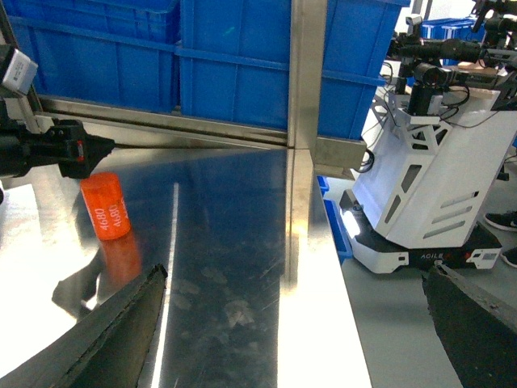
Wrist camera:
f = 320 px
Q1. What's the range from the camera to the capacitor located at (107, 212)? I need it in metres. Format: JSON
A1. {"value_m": 0.428}

